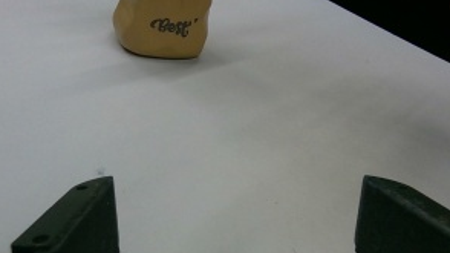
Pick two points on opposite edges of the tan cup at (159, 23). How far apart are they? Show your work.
Real size ≈ 8.0 cm
Edges: (114, 23), (207, 23)
Apparent size = 207 - 114 = 93 px
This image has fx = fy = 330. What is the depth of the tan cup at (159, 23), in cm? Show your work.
Distance from the camera = focal length · real size / apparent size = 330 · 8.0 / 93 = 28.4 cm
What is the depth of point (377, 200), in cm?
9.1
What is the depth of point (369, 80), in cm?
37.3
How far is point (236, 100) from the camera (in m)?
0.280
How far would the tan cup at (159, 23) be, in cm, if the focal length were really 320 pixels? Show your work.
Distance from the camera = focal length · real size / apparent size = 320 · 8.0 / 93 = 27.5 cm
